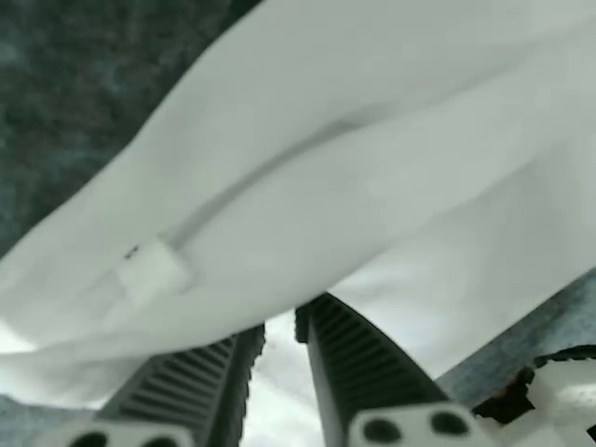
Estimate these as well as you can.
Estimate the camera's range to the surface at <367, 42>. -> Estimated at 11.4 cm.
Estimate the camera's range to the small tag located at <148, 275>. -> Estimated at 12.8 cm.
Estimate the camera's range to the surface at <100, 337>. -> Estimated at 13.0 cm.
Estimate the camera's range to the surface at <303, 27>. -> Estimated at 10.8 cm.
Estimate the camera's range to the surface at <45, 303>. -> Estimated at 12.3 cm.
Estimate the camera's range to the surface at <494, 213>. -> Estimated at 13.2 cm.
